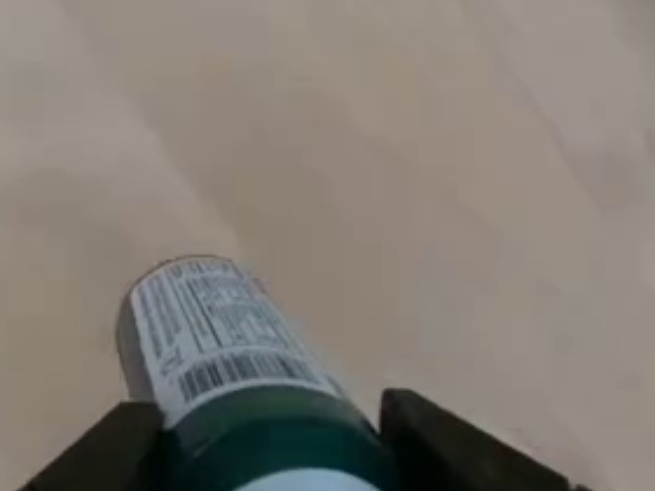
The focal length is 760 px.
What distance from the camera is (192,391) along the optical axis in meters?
0.097

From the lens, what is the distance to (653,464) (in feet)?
0.885

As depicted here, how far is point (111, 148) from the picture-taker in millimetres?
206

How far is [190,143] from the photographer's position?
213mm

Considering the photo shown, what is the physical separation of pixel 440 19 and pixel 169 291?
5.37 inches

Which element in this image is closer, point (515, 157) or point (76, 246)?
point (76, 246)

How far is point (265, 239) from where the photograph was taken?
22.2 cm

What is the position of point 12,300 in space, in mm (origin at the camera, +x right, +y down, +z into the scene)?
(-88, 15, 201)

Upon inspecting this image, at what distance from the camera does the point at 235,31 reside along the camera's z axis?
0.214 metres

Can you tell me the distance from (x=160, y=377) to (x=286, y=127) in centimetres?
12.8

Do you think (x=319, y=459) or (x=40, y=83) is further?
(x=40, y=83)

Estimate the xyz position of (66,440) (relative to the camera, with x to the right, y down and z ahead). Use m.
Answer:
(-0.076, 0.057, 0.209)

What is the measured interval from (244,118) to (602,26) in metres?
0.114

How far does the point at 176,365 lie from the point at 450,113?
0.153 m

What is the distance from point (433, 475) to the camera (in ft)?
0.278

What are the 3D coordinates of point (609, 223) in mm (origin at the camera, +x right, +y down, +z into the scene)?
(86, -6, 256)

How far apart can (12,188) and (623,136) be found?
0.608ft

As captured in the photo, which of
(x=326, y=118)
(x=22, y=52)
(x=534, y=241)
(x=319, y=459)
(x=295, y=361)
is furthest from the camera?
(x=534, y=241)

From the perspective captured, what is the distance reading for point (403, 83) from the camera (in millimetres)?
231

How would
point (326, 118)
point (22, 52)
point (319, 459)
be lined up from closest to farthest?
point (319, 459)
point (22, 52)
point (326, 118)

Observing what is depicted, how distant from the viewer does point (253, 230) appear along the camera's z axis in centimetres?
22.1

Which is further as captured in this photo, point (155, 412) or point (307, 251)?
point (307, 251)

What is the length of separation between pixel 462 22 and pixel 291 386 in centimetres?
16.7
